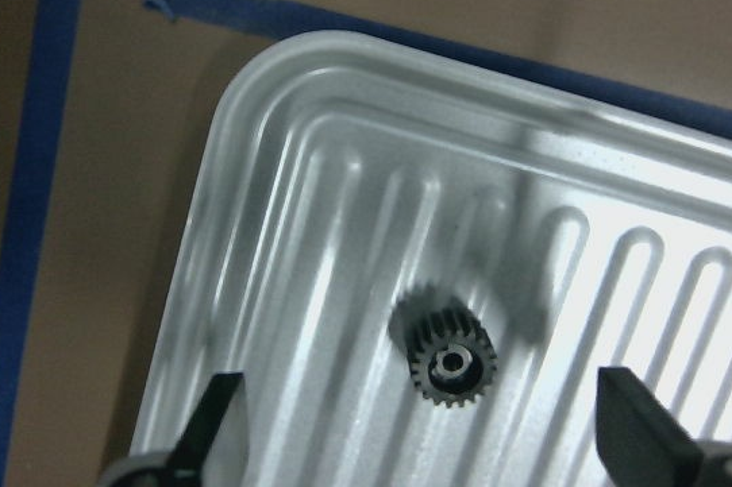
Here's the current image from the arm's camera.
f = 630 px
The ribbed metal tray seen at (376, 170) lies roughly 2.3 inches from the fingertips.
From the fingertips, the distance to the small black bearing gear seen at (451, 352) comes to 0.7 inches.
